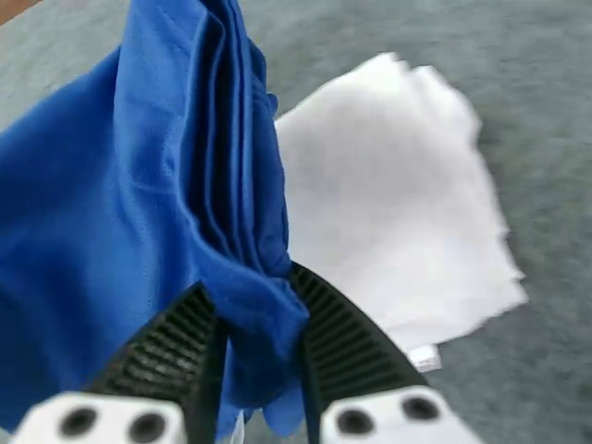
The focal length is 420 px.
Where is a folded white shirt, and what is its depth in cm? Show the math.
Location: (388, 213)
Endpoints: (351, 70), (430, 343)
Size in pixels = √((430 − 351)² + (343 − 70)²) = 284 px
Actual size ≈ 14.8 cm
Depth = focal length × actual size / size in pixels = 420 × 14.8 / 284 = 21.9 cm
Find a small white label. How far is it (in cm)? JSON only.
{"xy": [423, 357], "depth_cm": 21.7}
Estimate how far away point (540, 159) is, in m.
0.23
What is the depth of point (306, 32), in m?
0.28
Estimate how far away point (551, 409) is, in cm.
20.6
